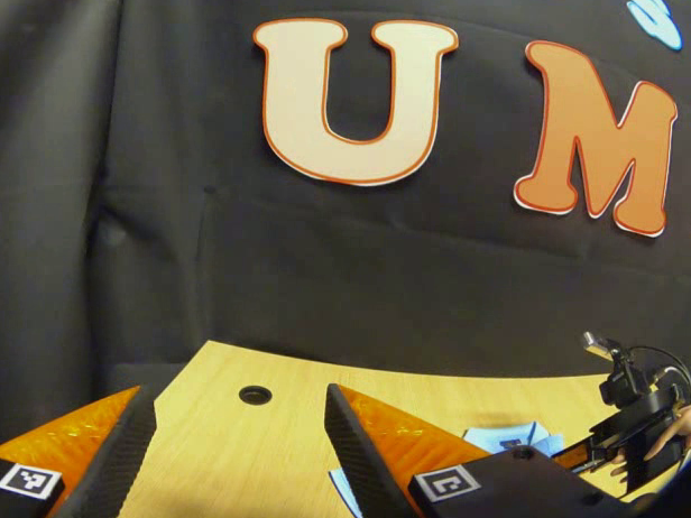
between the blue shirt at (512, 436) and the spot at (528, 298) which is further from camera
the spot at (528, 298)

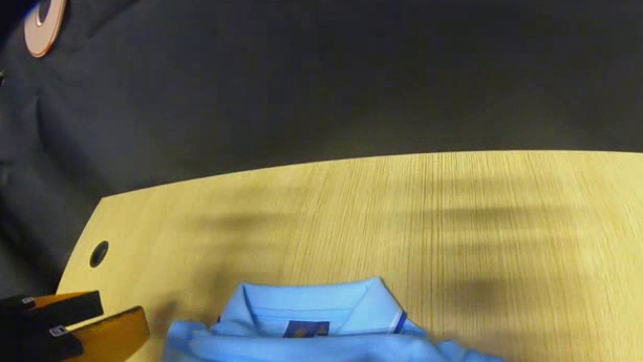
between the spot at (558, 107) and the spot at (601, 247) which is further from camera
the spot at (558, 107)

